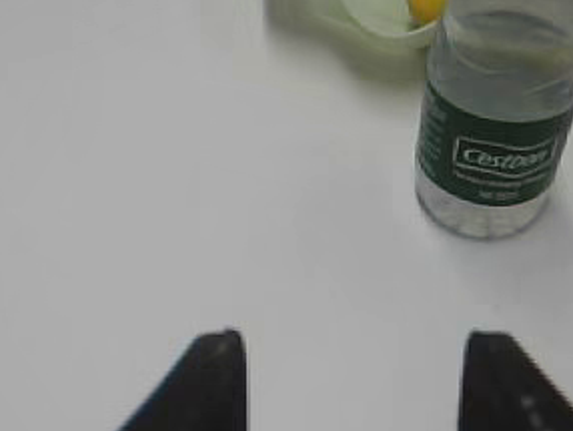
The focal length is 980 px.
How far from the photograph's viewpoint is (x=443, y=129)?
400 mm

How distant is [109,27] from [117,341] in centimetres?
19.8

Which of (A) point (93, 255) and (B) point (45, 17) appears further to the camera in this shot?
(B) point (45, 17)

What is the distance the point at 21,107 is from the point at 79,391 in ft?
0.539

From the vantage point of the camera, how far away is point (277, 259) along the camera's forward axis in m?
0.431

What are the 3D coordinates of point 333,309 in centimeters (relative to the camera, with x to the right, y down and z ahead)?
(2.0, 3.9, 41.5)

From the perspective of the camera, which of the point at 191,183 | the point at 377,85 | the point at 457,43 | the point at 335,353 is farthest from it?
the point at 377,85

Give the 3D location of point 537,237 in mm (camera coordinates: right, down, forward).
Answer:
(113, 10, 441)

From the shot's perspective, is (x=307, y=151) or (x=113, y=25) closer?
(x=307, y=151)

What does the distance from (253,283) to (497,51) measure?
144 mm

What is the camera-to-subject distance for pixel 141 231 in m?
0.440

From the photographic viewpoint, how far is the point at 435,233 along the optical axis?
1.449ft

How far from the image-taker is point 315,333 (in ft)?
1.338

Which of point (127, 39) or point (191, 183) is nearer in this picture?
point (191, 183)

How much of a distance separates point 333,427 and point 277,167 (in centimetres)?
13.5

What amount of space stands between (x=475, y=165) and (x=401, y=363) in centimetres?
8.6

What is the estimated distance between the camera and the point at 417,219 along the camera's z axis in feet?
1.465

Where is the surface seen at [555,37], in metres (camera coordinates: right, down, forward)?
(0.099, -0.065, 0.353)

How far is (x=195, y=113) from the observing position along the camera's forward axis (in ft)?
1.599

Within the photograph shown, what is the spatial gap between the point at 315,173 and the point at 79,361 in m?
0.139

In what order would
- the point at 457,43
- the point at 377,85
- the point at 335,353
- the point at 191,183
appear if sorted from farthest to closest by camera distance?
the point at 377,85 → the point at 191,183 → the point at 335,353 → the point at 457,43

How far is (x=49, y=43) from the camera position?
0.519 metres

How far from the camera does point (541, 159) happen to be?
401 millimetres
